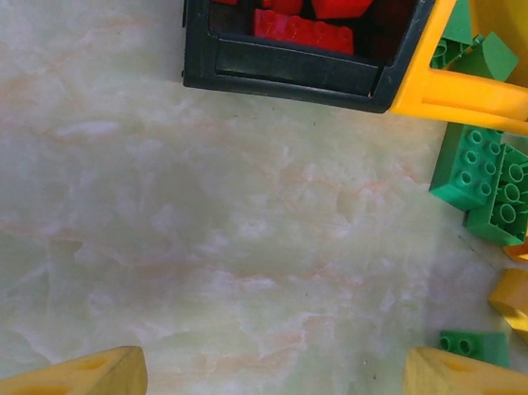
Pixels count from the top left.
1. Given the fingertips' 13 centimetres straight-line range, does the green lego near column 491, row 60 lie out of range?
yes
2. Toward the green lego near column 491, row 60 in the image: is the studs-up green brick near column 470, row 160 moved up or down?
up
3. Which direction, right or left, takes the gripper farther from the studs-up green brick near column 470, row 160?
left
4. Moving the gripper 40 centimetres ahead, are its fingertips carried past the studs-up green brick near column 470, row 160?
yes
